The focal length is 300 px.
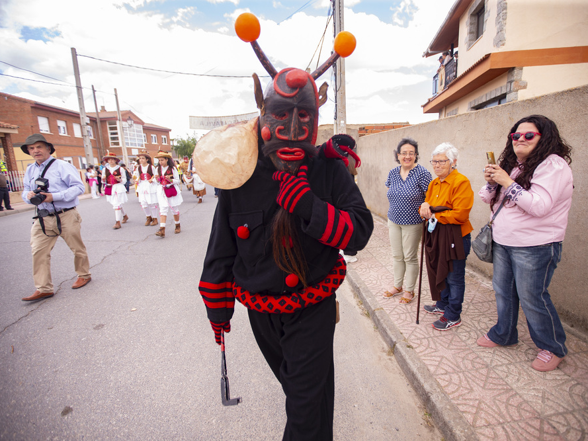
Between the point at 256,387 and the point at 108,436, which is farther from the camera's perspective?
the point at 256,387

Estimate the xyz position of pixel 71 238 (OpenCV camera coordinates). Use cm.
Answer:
(-310, 25, 437)

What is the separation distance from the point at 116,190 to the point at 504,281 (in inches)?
343

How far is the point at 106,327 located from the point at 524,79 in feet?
34.7

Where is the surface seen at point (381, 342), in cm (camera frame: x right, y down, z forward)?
(89, 123, 303)

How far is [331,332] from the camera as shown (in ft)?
4.90

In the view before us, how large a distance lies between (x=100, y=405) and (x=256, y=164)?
2250mm

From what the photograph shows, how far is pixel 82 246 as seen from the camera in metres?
4.55

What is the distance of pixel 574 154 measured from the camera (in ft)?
8.72

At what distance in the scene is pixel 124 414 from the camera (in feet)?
7.31

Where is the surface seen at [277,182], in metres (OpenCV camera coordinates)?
(-0.08, -0.18, 1.44)

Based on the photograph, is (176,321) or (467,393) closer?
(467,393)

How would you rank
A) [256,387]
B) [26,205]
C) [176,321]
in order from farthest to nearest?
[26,205], [176,321], [256,387]

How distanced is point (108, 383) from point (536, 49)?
37.4 feet

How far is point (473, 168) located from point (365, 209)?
3461 millimetres

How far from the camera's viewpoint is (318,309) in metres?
1.46

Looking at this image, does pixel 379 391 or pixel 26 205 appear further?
pixel 26 205

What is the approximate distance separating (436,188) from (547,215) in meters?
1.04

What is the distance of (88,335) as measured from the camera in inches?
129

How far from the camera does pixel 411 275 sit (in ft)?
11.6

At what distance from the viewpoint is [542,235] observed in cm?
213

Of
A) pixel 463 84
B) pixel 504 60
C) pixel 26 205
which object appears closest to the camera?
pixel 504 60

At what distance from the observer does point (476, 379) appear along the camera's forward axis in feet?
7.39
